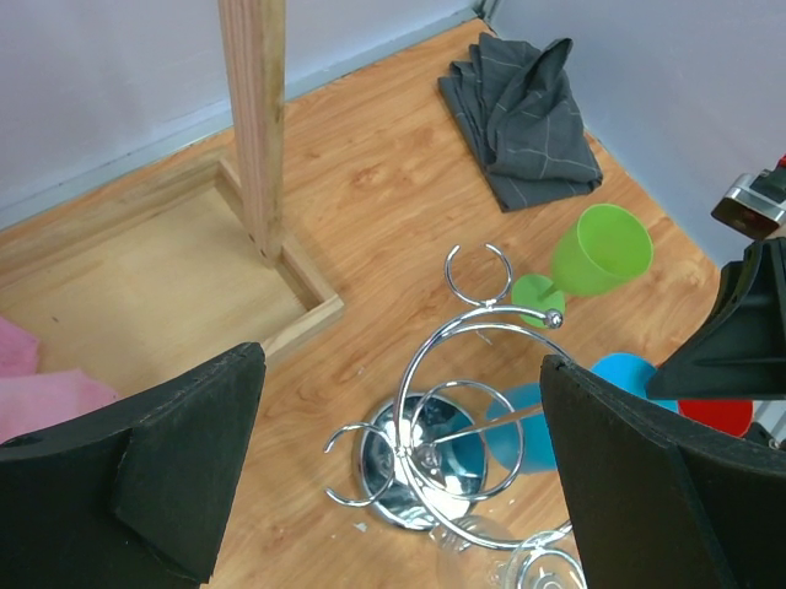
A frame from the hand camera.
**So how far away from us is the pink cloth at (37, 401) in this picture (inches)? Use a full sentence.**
The pink cloth at (37, 401) sits 11.4 inches from the camera.

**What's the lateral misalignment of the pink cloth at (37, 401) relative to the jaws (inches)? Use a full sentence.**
With respect to the gripper tips, the lateral displacement of the pink cloth at (37, 401) is 8.8 inches to the left.

